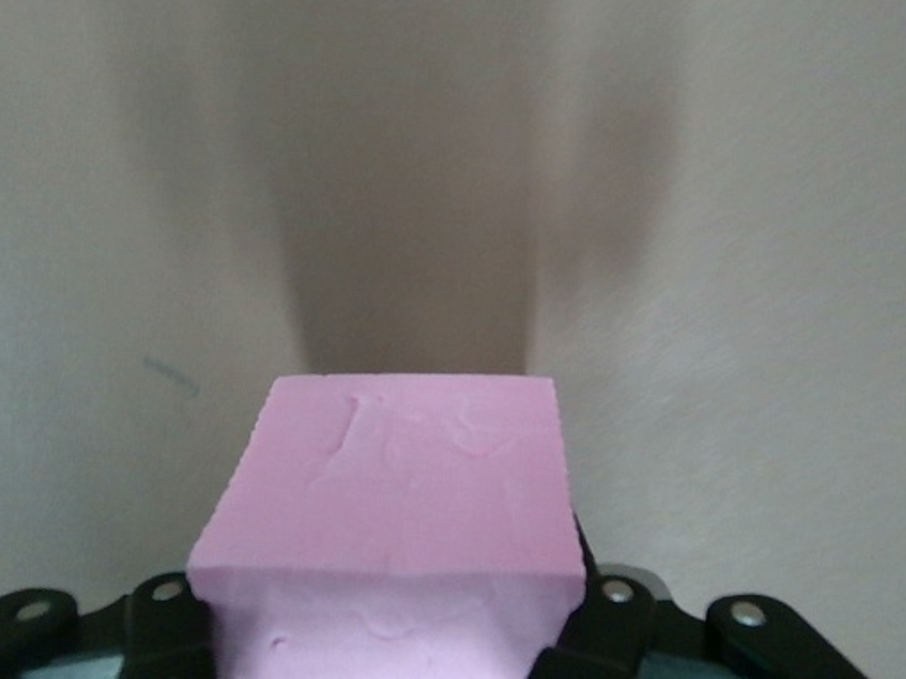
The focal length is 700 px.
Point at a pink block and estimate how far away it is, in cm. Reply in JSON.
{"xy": [385, 561], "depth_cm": 10.5}
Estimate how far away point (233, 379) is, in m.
0.215
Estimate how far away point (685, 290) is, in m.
0.183
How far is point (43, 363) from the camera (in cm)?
22.5
